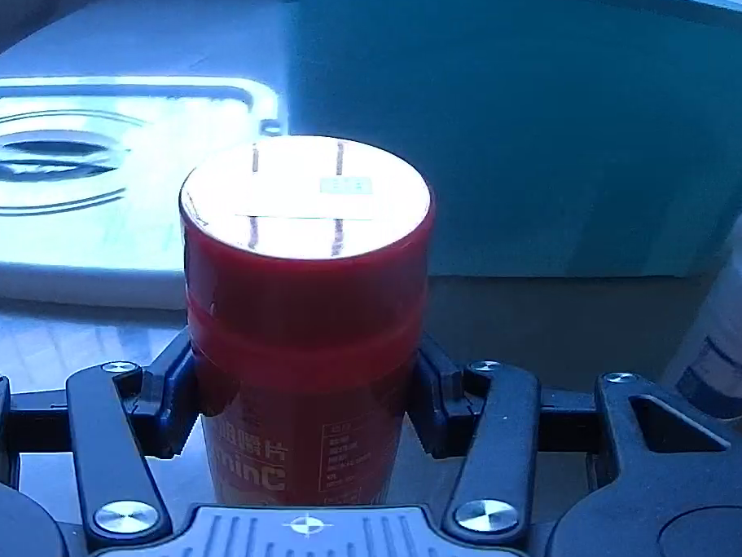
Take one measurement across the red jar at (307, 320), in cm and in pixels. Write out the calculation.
Physical size ≈ 4.2 cm
Endpoints: (188, 324), (422, 318)
Apparent size = √((422 − 188)² + (324 − 318)²) = 234 px
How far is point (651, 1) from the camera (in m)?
0.20
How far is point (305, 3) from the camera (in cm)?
22.3
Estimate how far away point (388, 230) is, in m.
0.10
